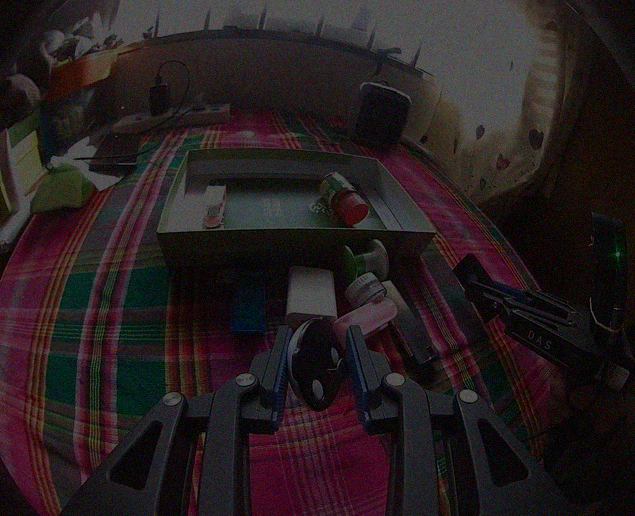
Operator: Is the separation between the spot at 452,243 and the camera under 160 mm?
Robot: no
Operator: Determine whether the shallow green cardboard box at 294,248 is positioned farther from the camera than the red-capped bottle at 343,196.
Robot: no
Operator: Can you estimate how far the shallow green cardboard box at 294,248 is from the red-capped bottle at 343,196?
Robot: The distance is about 88 mm.
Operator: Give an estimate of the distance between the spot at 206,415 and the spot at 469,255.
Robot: Estimated: 251 mm.
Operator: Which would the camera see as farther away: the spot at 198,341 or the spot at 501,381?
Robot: Looks like the spot at 501,381.
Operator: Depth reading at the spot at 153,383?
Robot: Looks like 112 mm.
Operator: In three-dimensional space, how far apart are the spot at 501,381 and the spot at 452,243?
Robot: Around 180 mm, point to point.
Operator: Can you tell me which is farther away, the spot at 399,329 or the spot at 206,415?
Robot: The spot at 399,329 is more distant.
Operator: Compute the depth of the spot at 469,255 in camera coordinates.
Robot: Estimated at 214 mm.
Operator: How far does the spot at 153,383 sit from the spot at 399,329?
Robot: Just about 172 mm.
